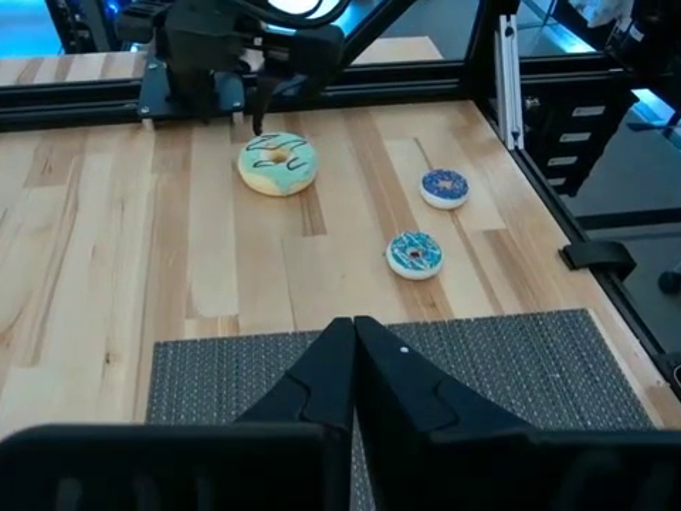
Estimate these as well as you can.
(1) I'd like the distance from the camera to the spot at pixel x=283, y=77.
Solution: Roughly 38.8 centimetres.
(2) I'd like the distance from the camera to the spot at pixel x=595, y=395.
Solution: Roughly 34.8 centimetres.
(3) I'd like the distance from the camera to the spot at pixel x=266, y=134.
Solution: Roughly 54.6 centimetres.
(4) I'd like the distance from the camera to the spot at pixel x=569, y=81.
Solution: Roughly 62.1 centimetres.
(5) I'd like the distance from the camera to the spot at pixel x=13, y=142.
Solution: Roughly 51.0 centimetres.
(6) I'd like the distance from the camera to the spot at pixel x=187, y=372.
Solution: Roughly 33.8 centimetres.
